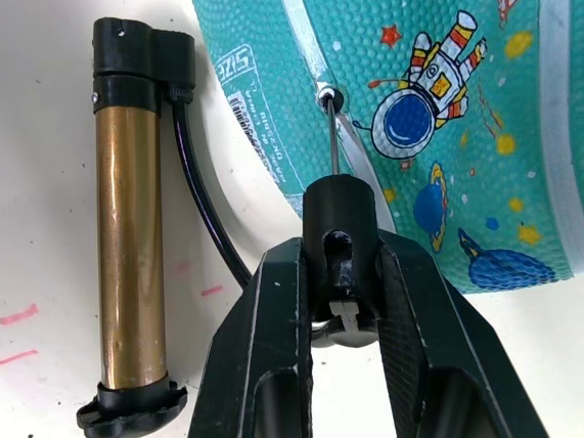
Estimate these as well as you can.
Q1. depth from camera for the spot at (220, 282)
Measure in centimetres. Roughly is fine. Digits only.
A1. 20

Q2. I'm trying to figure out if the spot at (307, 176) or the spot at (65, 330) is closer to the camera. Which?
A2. spot at (307, 176)

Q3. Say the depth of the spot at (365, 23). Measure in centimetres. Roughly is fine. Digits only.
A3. 11

